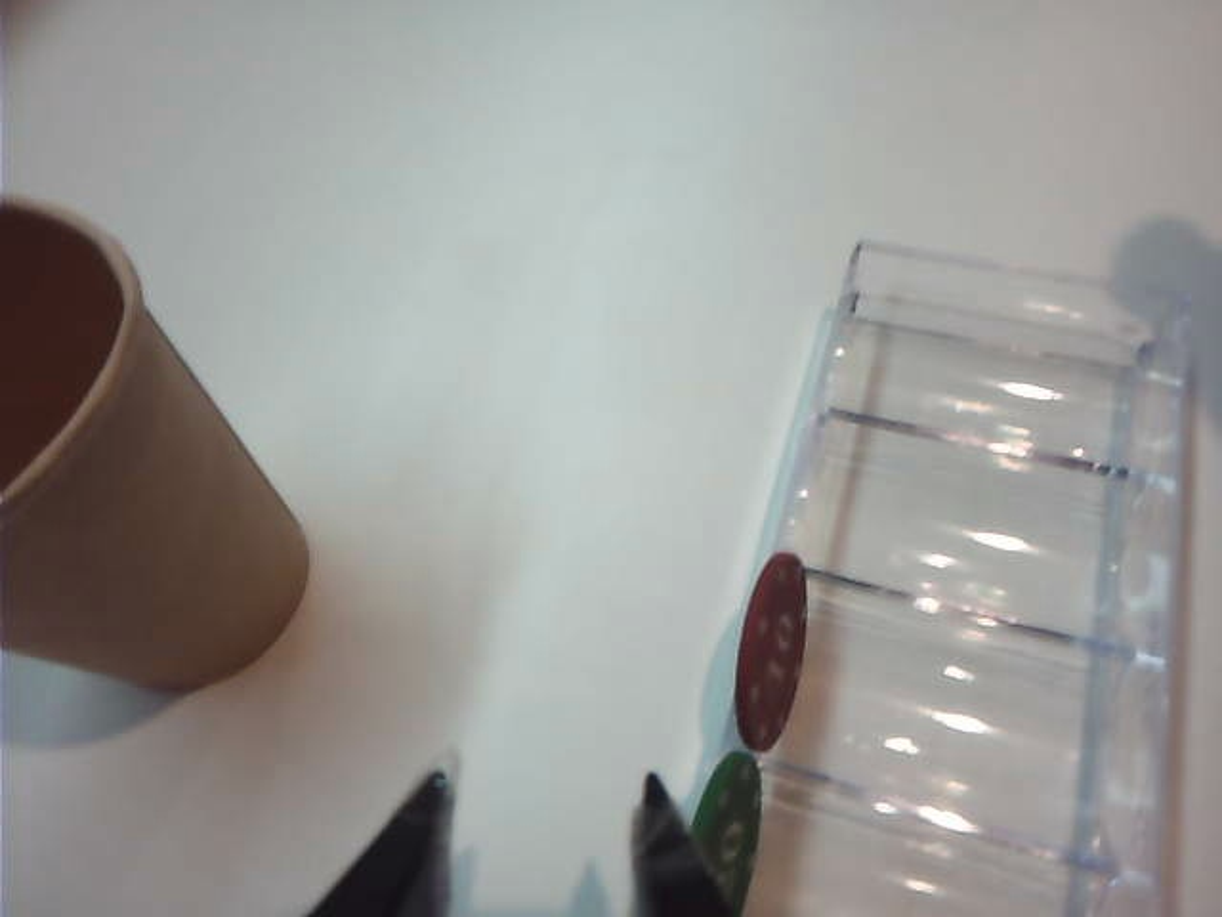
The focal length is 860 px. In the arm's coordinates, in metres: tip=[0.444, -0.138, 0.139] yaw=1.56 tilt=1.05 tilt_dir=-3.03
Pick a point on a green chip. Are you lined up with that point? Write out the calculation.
Green chip: pixel (726, 822)
Going straight down, the gripper lands at: (676, 885)
Error right in the picture ≈ 0.013 m
Error up in the picture ≈ 0.007 m
Picture right, in the arm's axes = (cos(yaw), sin(yaw)) = (cos(1.56), sin(1.56)) = (0.011, 1.000)
Picture up, in the arm's axes = (-sin(yaw), cos(yaw)) = (-1.000, 0.011)
Move = error right * picture right + error up * picture up = 0.013 * (0.011, 1.000) + 0.007 * (-1.000, 0.011) = (-0.007, 0.013) m
Target = tip + move = (0.444, -0.138) + (-0.007, 0.013) = (0.437, -0.125) m
Length of the move = sqrt((-0.007)^2 + 0.013^2) = 0.015 m
Lined up (within 0.02 m)? 0.015 < 0.02, so yes
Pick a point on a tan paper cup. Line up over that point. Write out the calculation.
Tan paper cup: pixel (134, 516)
Going straight down, the gripper lands at: (676, 885)
Error right in the picture ≈ -0.075 m
Error up in the picture ≈ 0.047 m
Picture right, in the arm's axes = (cos(yaw), sin(yaw)) = (cos(1.56), sin(1.56)) = (0.011, 1.000)
Picture up, in the arm's axes = (-sin(yaw), cos(yaw)) = (-1.000, 0.011)
Move = error right * picture right + error up * picture up = -0.075 * (0.011, 1.000) + 0.047 * (-1.000, 0.011) = (-0.048, -0.074) m
Target = tip + move = (0.444, -0.138) + (-0.048, -0.074) = (0.396, -0.212) m
Length of the move = sqrt((-0.048)^2 + (-0.074)^2) = 0.088 m
Already lined up (within 0.02 m)? 0.088 >= 0.02, so no
